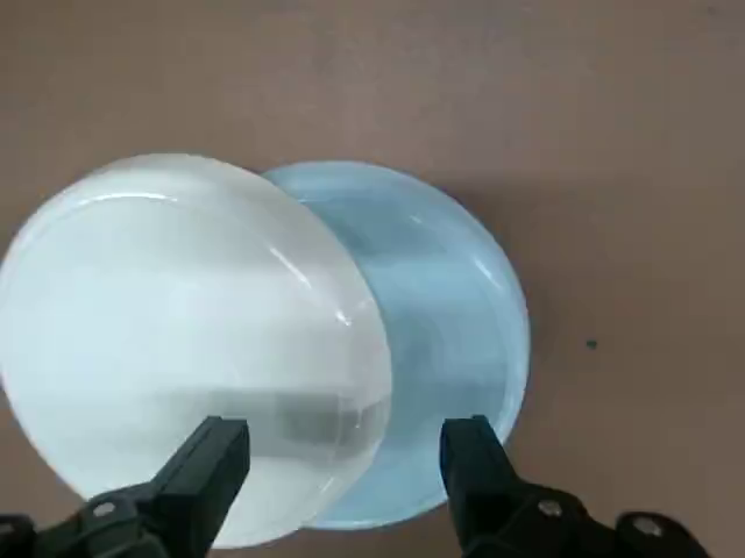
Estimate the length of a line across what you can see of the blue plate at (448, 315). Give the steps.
True size: about 16.2 cm
Opposite edges: (387, 169), (427, 511)
Apparent size = sqrt((427 - 387)^2 + (511 - 169)^2) = 344 px
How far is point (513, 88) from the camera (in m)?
0.185
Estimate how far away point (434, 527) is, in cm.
24.6
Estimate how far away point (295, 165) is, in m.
0.194
